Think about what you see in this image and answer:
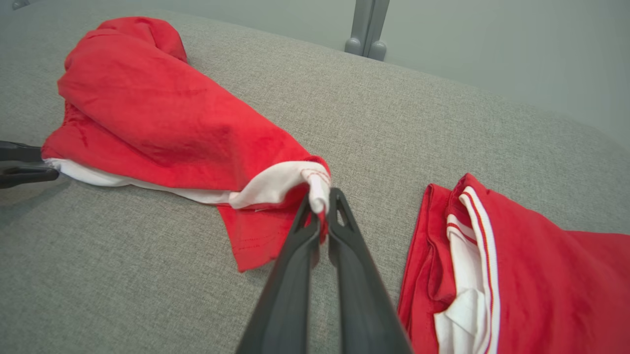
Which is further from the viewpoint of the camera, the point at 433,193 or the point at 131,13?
the point at 131,13

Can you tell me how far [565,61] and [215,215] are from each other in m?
0.67

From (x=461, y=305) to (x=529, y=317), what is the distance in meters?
0.04

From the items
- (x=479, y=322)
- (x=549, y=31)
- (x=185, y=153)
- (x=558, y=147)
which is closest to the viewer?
(x=479, y=322)

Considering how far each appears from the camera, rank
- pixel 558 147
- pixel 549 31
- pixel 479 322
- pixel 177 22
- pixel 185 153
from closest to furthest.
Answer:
pixel 479 322, pixel 185 153, pixel 558 147, pixel 177 22, pixel 549 31

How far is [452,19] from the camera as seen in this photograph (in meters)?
0.47

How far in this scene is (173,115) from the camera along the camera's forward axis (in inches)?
6.58

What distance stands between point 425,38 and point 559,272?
50.9 centimetres

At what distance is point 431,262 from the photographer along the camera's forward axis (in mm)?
162

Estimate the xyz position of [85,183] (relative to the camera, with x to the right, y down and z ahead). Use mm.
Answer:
(-183, 7, 188)

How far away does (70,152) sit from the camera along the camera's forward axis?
0.18 metres

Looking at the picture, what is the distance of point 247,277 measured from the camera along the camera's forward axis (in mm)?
161

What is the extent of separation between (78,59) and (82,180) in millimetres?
94

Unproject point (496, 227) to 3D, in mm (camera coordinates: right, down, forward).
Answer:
(119, 35, 156)

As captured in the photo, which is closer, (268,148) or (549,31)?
(268,148)

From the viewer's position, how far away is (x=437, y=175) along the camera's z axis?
0.21 m

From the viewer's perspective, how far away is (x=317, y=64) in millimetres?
289

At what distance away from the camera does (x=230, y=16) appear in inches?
23.57

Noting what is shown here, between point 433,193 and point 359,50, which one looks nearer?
point 433,193

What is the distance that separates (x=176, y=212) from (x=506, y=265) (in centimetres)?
23.0

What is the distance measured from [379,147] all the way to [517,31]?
1.512 ft

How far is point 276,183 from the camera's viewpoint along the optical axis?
0.13 metres

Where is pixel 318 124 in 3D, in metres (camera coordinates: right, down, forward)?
(0.004, -0.048, 0.233)
